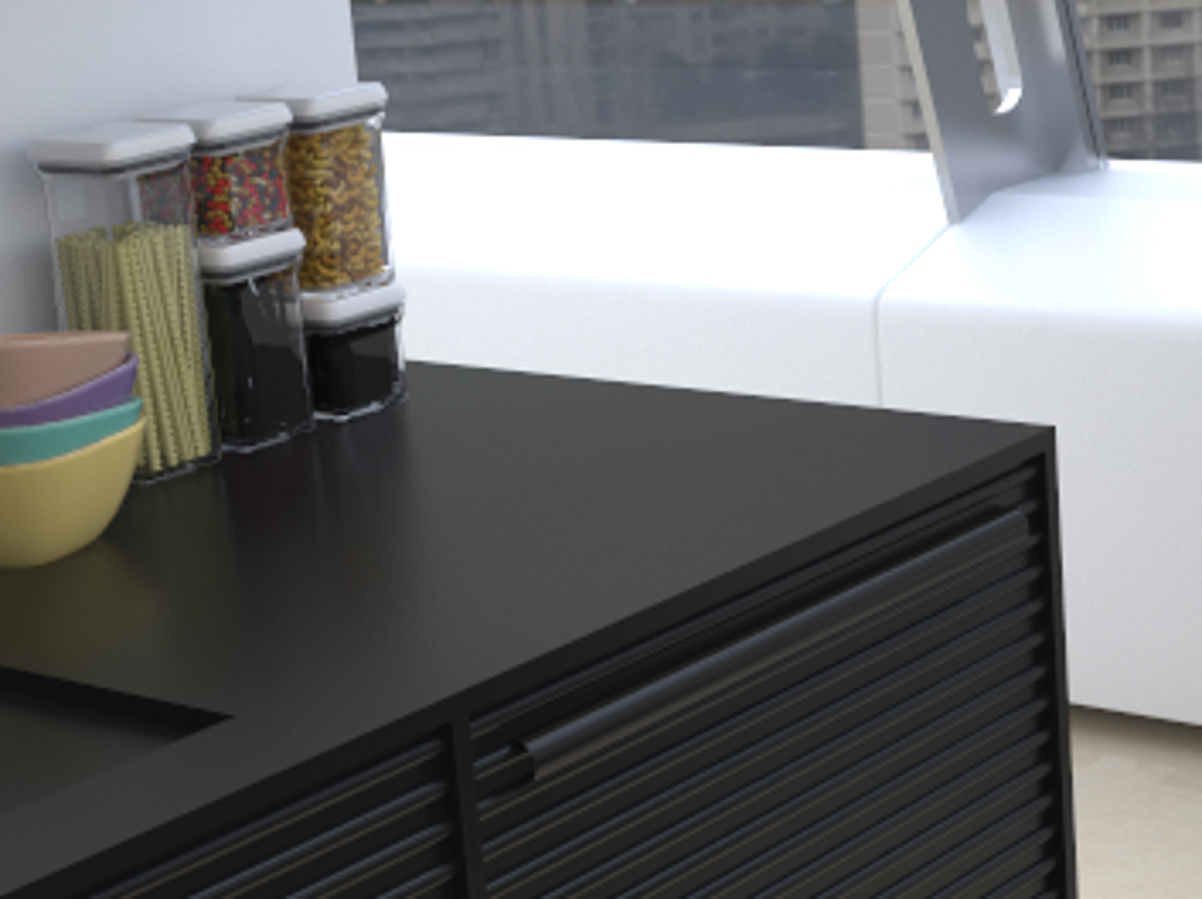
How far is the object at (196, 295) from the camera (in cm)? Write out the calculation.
Edge pixels: (206, 103), (266, 447)
Real span ≈ 33.0 cm
Span in pixels = √((266 − 206)² + (447 − 103)²) = 349 px
Focal length ≈ 3020 px
Distance from the camera = focal length × real span ÷ span in pixels = 3020 × 33.0 ÷ 349 = 285.6 cm
